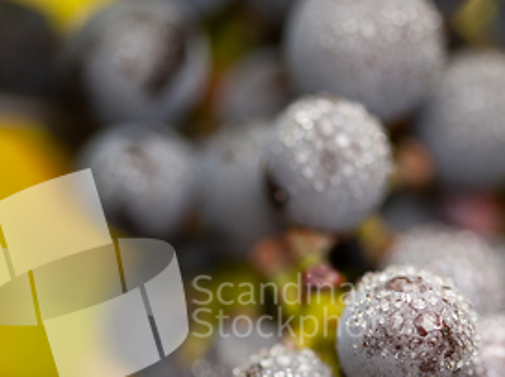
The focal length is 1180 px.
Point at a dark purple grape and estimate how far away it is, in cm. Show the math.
Pixel: (139, 60)
Edges: (67, 74), (208, 47)
Size in the image = sqrt((208 - 67)^2 + (74 - 47)^2) = 144 px
Physical size ≈ 1.4 cm
Distance from the camera = focal length * physical size / size in the image = 1180 * 1.4 / 144 = 11.5 cm
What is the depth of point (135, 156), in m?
0.109
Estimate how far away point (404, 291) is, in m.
0.084
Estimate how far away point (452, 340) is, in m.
0.083
